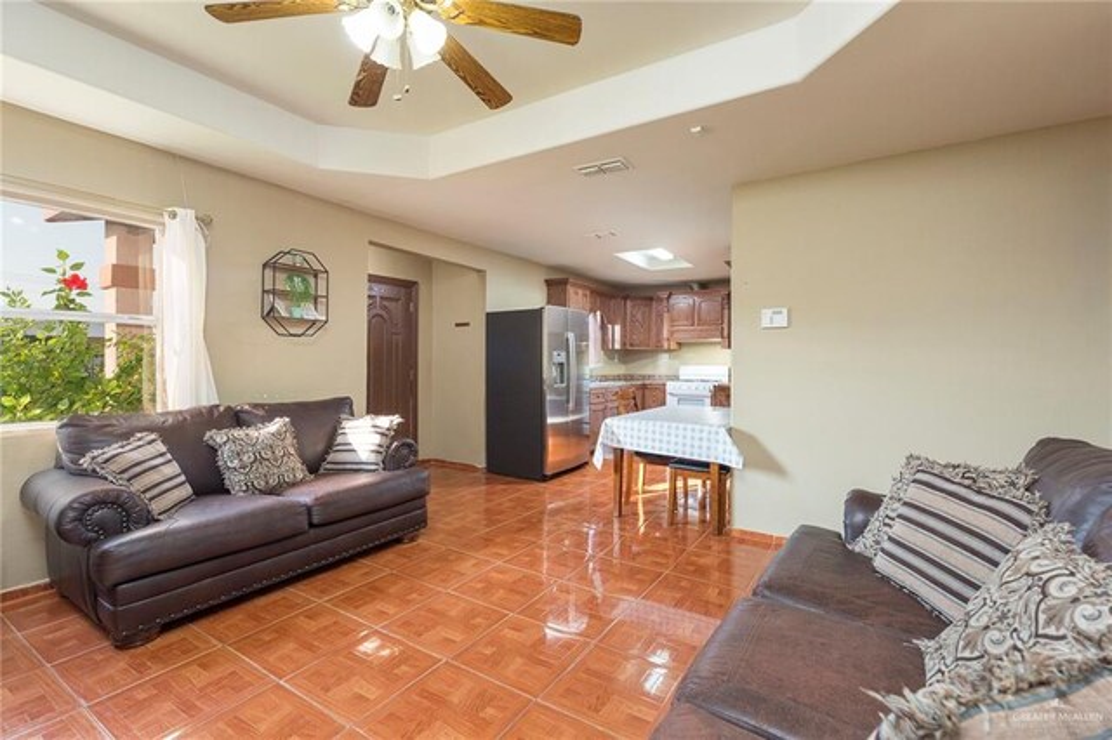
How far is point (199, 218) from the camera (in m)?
3.092
